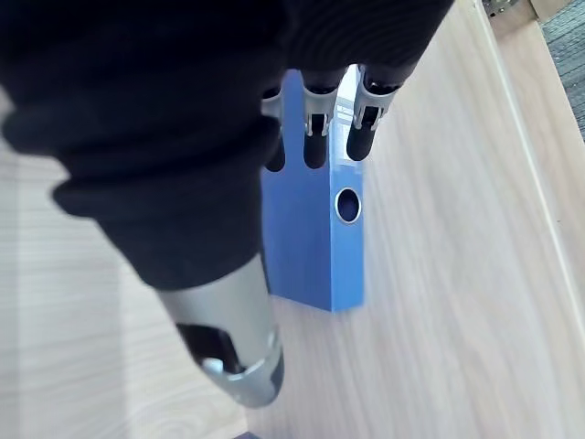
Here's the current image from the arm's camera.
**Question:** What's the depth to the spot at pixel (333, 183) in centimeters?
**Answer:** 21.1 centimeters

**Question:** Which is further off, the spot at pixel (180, 352) or the spot at pixel (416, 325)?
**Answer:** The spot at pixel (180, 352)

**Question:** Pick the nearer of the spot at pixel (388, 220) and the spot at pixel (35, 360).
**Answer:** The spot at pixel (388, 220)

